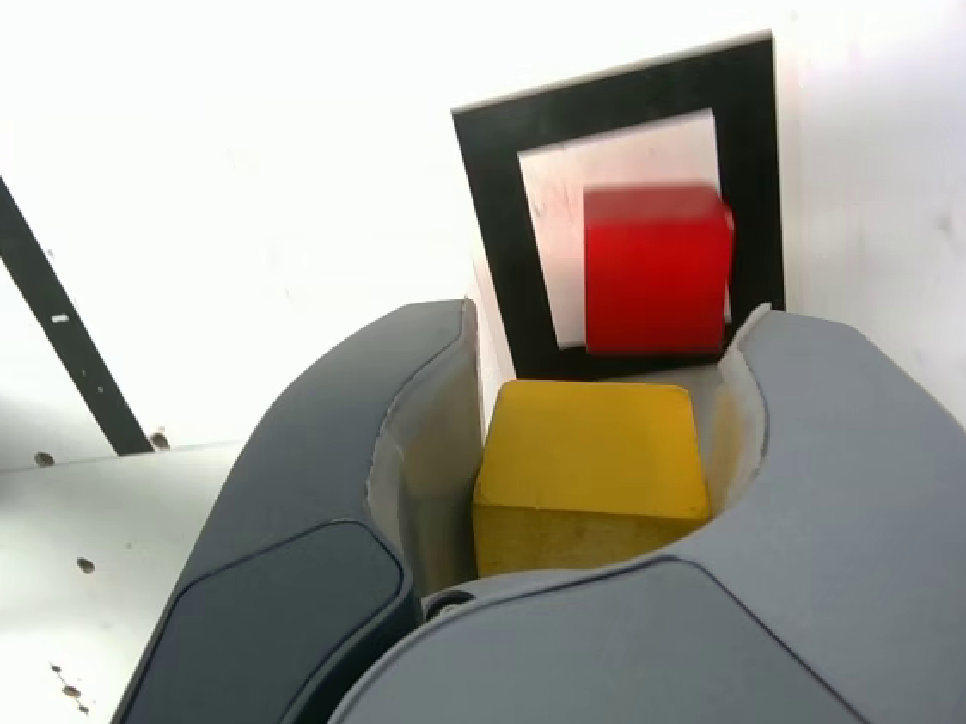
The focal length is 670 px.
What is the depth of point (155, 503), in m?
0.317
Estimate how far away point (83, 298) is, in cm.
26.8
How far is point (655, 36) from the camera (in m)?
0.197
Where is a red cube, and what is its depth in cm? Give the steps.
Location: (659, 243)
Edges: (585, 269), (729, 269)
Apparent size = 729 - 585 = 144 px
Actual size: about 4.0 cm
Depth = focal length * actual size / apparent size = 670 * 4.0 / 144 = 18.6 cm
